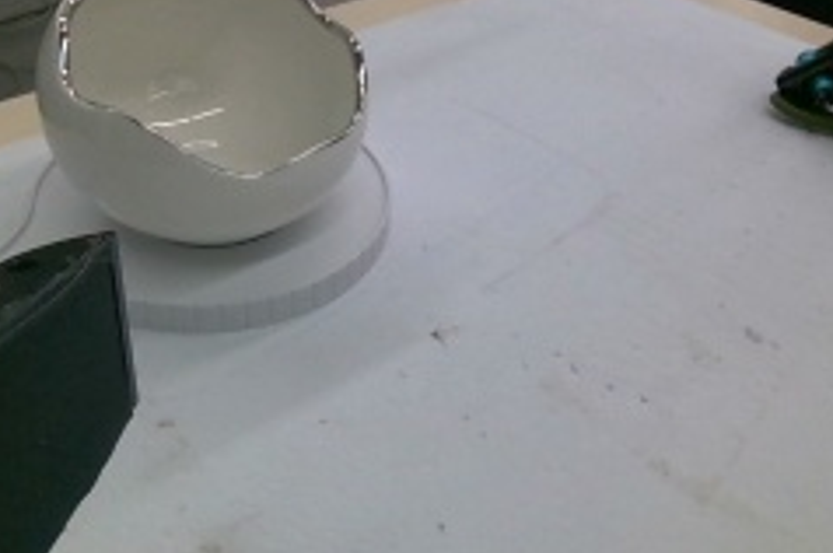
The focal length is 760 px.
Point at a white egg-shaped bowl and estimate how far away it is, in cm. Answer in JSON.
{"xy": [197, 71], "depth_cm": 36.1}
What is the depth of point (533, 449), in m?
0.285
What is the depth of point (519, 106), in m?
0.501
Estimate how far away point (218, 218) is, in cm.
29.8
